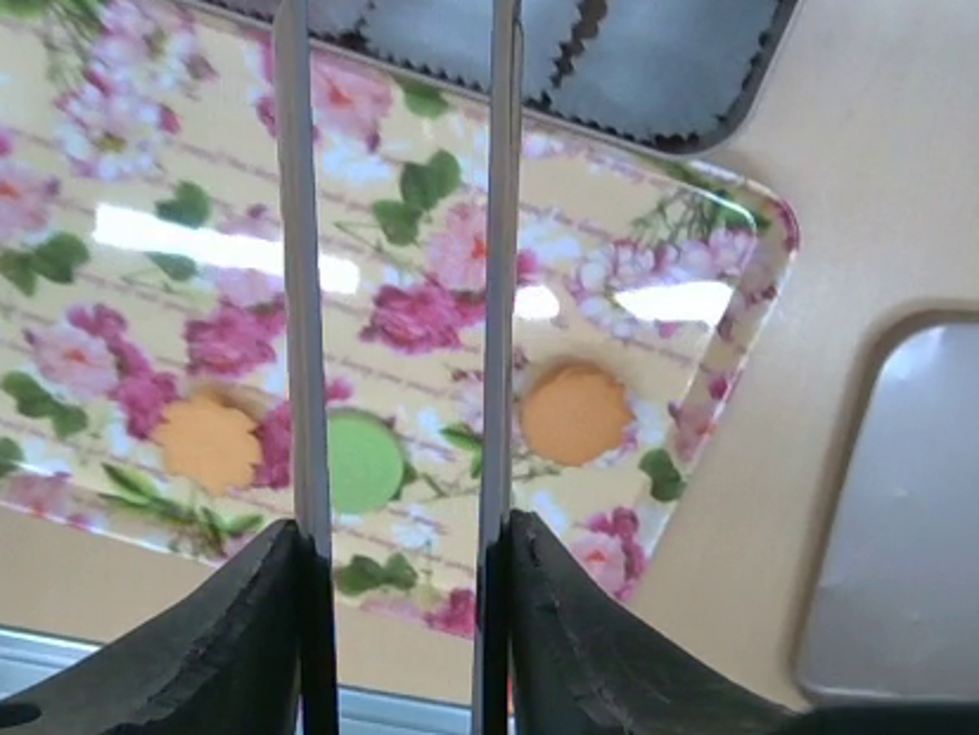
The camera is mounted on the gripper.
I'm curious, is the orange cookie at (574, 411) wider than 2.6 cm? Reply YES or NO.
YES
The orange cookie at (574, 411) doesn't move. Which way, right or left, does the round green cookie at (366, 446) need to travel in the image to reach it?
Right
